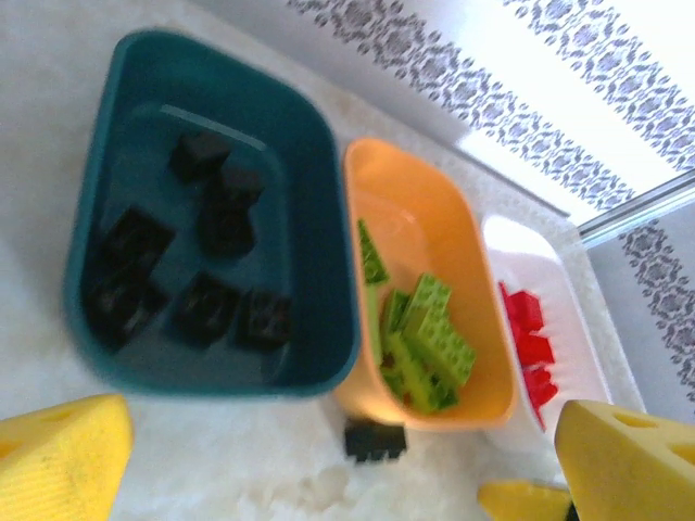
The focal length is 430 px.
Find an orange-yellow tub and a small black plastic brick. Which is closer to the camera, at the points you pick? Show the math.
Orange-yellow tub: at (420, 221), depth ≈ 46.1 cm
Small black plastic brick: at (203, 315), depth ≈ 26.3 cm
Depths: 26.3 < 46.1
Closer to the camera: small black plastic brick
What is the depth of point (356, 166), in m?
0.390
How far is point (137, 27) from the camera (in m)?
0.357
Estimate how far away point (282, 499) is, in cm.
26.4
